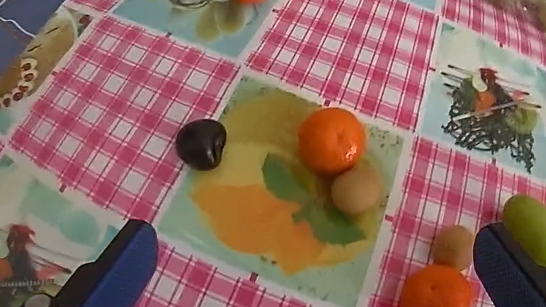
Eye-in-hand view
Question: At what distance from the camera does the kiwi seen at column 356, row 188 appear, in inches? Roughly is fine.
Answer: ~8 in

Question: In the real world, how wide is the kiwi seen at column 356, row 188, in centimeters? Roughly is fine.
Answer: ~3 cm

